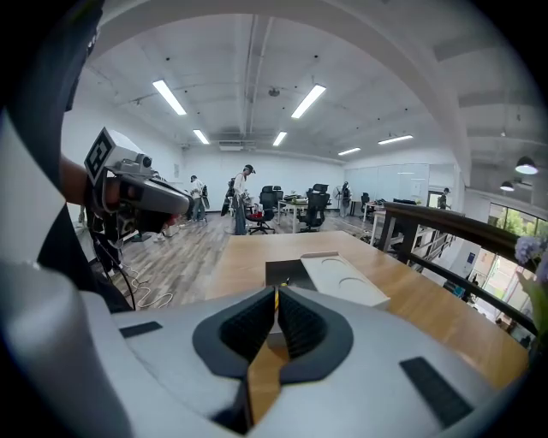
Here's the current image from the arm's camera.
How much farther the surface at (186,132) is than the surface at (217,109) from the camera: 77 centimetres.
The box at pixel (287,273) appears at a camera distance of 42 centimetres.
Looking through the camera, the surface at (263,173) is about 532 centimetres away.
Between the surface at (324,144) and the surface at (392,214), the object deeper in the scene is the surface at (324,144).
In camera coordinates, the surface at (327,128) has a depth of 403 centimetres.
The direct distance between the box at pixel (287,273) and the surface at (392,214) works out to 64 centimetres.
The surface at (252,145) is at a depth of 484 centimetres.
